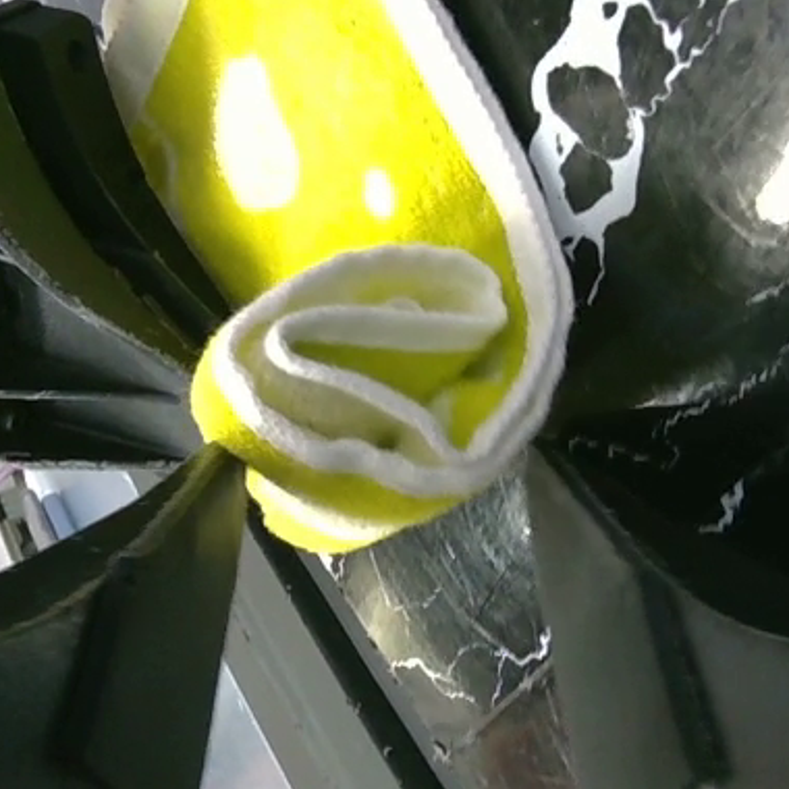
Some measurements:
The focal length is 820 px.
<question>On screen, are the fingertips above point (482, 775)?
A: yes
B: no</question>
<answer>A</answer>
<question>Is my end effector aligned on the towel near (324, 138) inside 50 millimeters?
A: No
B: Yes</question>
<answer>B</answer>
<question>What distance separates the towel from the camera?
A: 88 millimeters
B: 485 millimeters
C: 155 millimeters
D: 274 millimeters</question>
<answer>C</answer>
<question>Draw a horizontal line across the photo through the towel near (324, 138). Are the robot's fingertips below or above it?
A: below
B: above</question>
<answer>A</answer>
